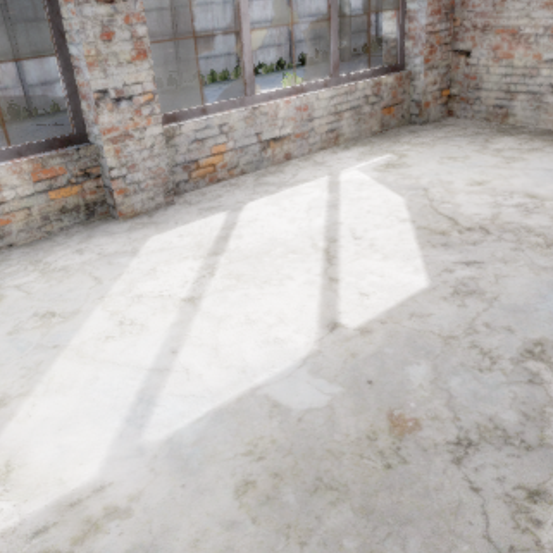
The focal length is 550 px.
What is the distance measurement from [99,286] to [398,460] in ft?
8.15

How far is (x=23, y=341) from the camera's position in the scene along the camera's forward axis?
333cm

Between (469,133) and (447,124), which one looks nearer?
(469,133)

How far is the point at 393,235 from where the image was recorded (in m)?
4.35

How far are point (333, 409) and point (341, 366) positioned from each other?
337 millimetres

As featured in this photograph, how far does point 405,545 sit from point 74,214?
4047 mm

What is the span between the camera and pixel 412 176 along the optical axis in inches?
221

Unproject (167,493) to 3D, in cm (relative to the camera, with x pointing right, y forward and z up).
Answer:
(-44, 225, -88)

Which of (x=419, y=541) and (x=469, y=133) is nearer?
(x=419, y=541)

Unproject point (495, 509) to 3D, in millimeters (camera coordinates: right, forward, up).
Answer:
(809, 2092, -861)

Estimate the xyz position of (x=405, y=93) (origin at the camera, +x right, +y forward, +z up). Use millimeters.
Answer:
(1730, 7419, 2468)

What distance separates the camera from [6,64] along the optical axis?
56.1 ft

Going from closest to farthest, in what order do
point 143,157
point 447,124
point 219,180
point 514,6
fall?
1. point 143,157
2. point 219,180
3. point 514,6
4. point 447,124

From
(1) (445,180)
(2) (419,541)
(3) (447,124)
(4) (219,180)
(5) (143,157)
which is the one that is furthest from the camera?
(3) (447,124)

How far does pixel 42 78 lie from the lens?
17884mm

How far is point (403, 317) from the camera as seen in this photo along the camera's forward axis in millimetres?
3287

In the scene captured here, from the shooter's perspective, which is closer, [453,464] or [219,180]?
[453,464]

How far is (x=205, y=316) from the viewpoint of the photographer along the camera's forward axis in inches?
136

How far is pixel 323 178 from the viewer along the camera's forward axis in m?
5.77

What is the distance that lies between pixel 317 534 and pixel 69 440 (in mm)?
1237

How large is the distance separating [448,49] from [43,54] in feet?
48.9

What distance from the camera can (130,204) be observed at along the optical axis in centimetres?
506

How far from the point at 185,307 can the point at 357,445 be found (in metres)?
1.58
